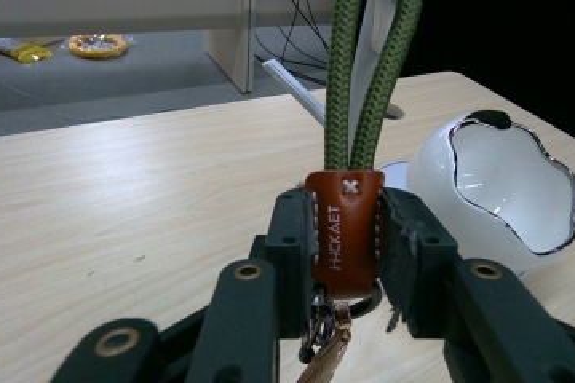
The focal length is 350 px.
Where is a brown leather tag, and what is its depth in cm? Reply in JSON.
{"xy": [344, 190], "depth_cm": 9.4}
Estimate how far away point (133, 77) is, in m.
1.662
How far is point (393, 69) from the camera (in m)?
0.098
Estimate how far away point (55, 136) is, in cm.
35.0
